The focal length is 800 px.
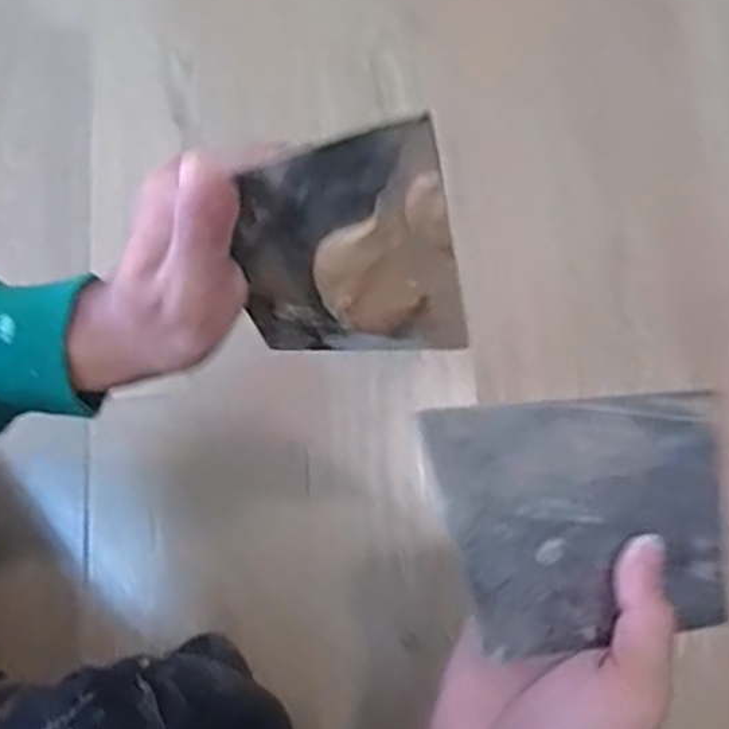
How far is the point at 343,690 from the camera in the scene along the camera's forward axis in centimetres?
68.0

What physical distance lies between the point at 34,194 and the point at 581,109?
59.0 cm

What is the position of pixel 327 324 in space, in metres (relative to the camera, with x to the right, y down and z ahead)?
(-0.017, -0.018, 0.363)

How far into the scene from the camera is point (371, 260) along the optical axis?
0.312m

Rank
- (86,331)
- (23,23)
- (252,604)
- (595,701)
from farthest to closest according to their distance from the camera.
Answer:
(23,23) → (252,604) → (86,331) → (595,701)

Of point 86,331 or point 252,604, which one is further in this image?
point 252,604

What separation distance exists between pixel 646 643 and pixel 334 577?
1.444ft

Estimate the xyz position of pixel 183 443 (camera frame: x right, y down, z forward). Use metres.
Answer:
(-0.167, 0.073, 0.740)

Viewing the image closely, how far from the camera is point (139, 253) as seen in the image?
30.5 cm

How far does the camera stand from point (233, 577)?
713 millimetres

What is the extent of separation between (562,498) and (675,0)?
0.735 meters

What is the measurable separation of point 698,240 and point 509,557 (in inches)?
25.04

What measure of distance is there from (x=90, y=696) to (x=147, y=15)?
0.748m

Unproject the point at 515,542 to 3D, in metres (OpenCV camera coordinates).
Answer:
(0.060, 0.071, 0.319)

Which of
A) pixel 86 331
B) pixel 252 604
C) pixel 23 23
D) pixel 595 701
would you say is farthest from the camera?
pixel 23 23

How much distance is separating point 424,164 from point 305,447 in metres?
0.484

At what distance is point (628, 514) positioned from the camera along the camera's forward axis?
0.332m

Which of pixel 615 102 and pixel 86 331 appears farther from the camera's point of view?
pixel 615 102

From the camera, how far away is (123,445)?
28.98 inches

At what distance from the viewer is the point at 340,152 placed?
0.890 feet

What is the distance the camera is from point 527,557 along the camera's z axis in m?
0.319

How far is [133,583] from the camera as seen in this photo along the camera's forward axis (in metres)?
0.712

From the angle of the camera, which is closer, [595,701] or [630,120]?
[595,701]
